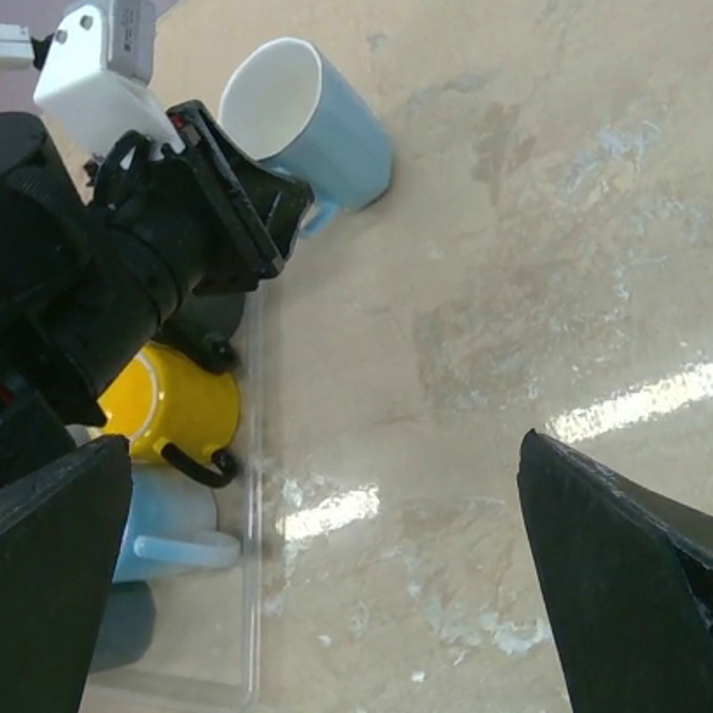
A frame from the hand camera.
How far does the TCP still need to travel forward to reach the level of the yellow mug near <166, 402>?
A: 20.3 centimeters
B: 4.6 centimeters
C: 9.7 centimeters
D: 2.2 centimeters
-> A: 20.3 centimeters
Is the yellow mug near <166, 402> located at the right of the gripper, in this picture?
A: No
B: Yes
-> A: No
